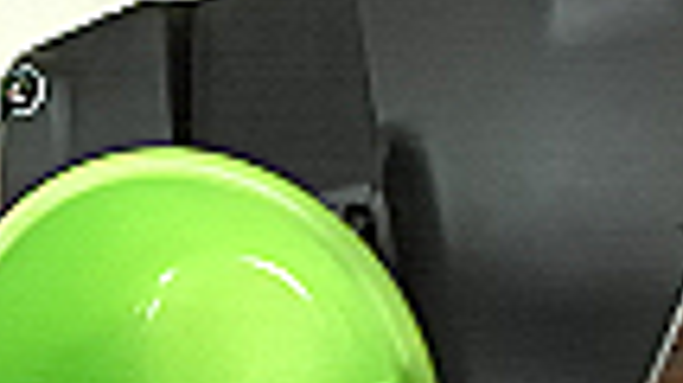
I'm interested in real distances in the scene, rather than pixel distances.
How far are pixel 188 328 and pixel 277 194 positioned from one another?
5.9 cm

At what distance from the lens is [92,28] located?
568 mm

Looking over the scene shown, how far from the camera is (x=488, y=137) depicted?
40.3cm

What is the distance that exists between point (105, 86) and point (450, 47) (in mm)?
336

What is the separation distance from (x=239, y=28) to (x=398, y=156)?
0.757 feet

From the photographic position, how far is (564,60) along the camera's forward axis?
0.393 metres

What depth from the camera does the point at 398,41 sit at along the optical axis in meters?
0.434

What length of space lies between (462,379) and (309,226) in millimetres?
279

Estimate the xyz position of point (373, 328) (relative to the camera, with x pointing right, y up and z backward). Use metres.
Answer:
(0.008, -0.035, -0.149)

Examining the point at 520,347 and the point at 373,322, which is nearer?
the point at 373,322

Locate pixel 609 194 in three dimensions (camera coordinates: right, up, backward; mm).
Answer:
(170, -2, -371)

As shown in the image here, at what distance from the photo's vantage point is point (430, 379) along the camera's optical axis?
0.460 ft

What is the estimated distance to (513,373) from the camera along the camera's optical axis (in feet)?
1.224

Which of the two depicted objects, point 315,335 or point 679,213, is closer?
point 315,335

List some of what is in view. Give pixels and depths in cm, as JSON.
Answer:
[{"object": "green bowl", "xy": [188, 322], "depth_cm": 17.3}]

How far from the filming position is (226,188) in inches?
5.71

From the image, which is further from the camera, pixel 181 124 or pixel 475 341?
pixel 181 124

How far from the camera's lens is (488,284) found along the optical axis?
0.386 meters
